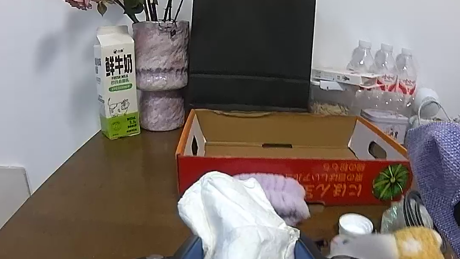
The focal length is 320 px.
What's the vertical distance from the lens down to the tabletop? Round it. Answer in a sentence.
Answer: The camera is at 9 inches.
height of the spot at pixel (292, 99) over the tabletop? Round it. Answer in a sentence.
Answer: It's 3 inches up.
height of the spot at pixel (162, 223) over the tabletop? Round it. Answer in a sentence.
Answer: Its height is 0 inches.
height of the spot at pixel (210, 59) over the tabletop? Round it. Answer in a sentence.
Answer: It's 6 inches up.
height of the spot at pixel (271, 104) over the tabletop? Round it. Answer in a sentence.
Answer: It's 3 inches up.
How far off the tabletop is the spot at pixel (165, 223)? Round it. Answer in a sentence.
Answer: Its height is 0 inches.
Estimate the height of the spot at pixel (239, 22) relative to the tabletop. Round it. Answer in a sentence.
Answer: Its height is 9 inches.
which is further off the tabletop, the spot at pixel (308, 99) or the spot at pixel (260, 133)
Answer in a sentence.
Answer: The spot at pixel (308, 99) is higher.
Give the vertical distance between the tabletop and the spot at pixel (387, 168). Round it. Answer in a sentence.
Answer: Its height is 2 inches.
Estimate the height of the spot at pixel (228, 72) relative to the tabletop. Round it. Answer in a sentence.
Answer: Its height is 5 inches.
